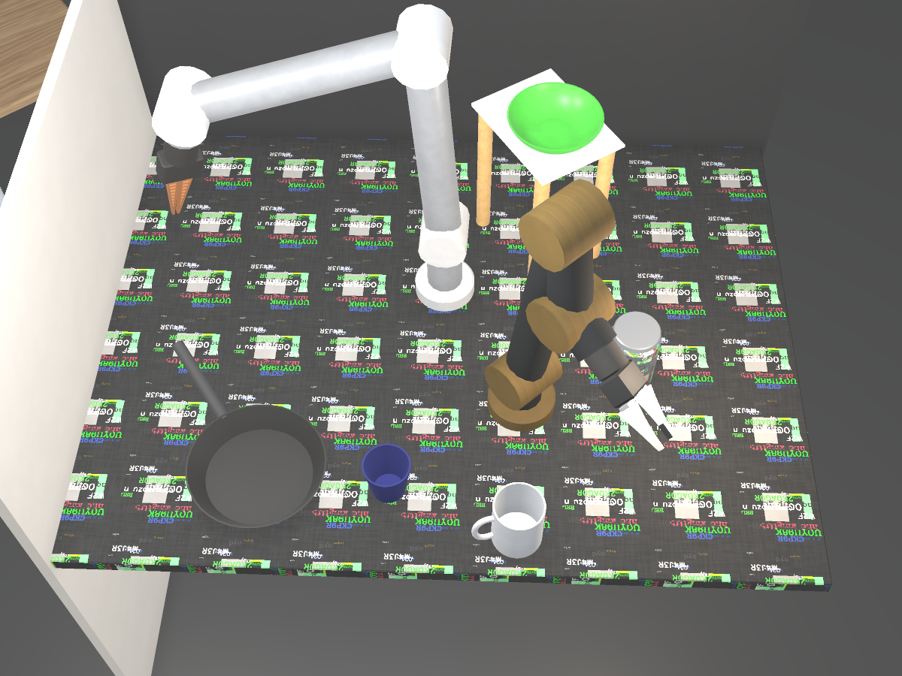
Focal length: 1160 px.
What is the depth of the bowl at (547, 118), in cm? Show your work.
Real span ≈ 16.7 cm
Edges: (507, 118), (603, 118)
Apparent span = 603 - 507 = 96 px
Distance from the camera = focal length × real span / apparent span = 1160 × 16.7 / 96 = 201.8 cm
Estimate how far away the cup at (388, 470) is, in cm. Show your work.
Real span ≈ 9.5 cm
Edges: (376, 446), (402, 497)
Apparent span = √((402 - 376)² + (497 - 446)²) = 57 px
Distance from the camera = focal length × real span / apparent span = 1160 × 9.5 / 57 = 193.3 cm
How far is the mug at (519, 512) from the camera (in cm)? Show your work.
Real span ≈ 12.1 cm
Edges: (497, 550), (534, 487)
Apparent span = √((534 - 497)² + (550 - 487)²) = 73 px
Distance from the camera = focal length × real span / apparent span = 1160 × 12.1 / 73 = 192.3 cm
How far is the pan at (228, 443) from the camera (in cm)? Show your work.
Real span ≈ 20.0 cm
Edges: (193, 500), (253, 405)
Apparent span = √((253 - 193)² + (500 - 405)²) = 112 px
Distance from the camera = focal length × real span / apparent span = 1160 × 20.0 / 112 = 207.1 cm
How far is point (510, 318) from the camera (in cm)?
220.5
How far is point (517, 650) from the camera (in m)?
2.580
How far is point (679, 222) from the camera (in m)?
2.339
